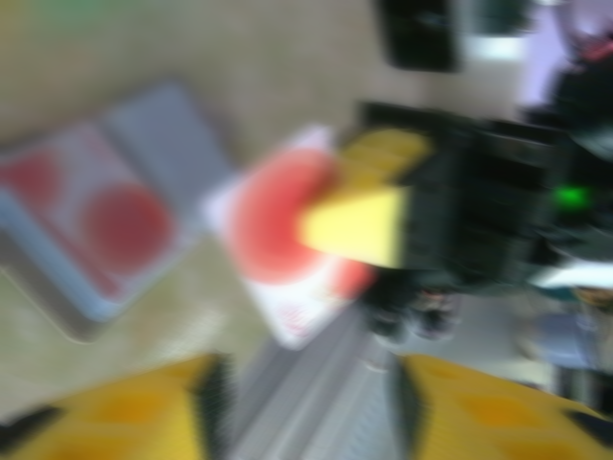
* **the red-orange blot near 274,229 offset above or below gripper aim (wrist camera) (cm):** up by 0.4
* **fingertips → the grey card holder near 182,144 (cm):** 20.0
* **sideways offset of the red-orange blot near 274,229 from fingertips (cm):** left by 1.4
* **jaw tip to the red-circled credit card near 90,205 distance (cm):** 16.8
